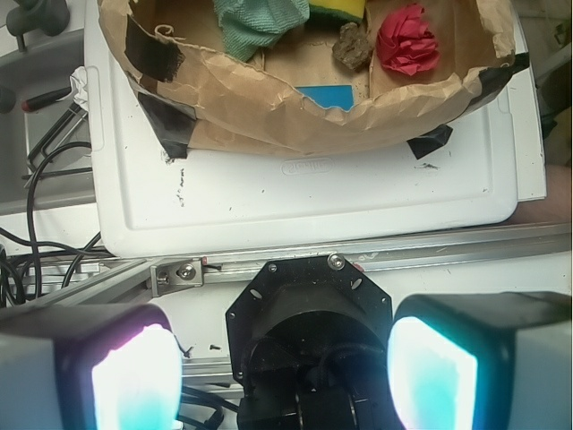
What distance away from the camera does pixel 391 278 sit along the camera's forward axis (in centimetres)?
26.8

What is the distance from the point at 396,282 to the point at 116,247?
26.2cm

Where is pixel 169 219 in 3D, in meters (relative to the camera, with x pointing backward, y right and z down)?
(-0.276, -0.096, 0.000)

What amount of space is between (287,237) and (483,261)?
0.185m

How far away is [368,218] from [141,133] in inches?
9.04

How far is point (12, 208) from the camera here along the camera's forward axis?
0.946 ft

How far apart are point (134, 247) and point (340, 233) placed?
19.2 cm

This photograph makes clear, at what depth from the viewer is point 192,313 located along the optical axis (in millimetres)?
273

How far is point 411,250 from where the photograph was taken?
0.882 feet

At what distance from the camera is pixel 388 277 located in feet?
0.881

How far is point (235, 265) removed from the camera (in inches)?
10.68

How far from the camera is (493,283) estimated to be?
26.3cm

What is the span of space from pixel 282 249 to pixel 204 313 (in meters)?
0.094

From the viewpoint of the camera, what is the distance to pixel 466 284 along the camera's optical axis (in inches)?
10.39

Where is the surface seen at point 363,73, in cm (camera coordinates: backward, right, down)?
(-26.4, 8.4, -13.4)

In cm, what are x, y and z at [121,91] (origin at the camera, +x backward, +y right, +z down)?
(-28.1, -14.8, -12.5)

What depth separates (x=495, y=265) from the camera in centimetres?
26.4
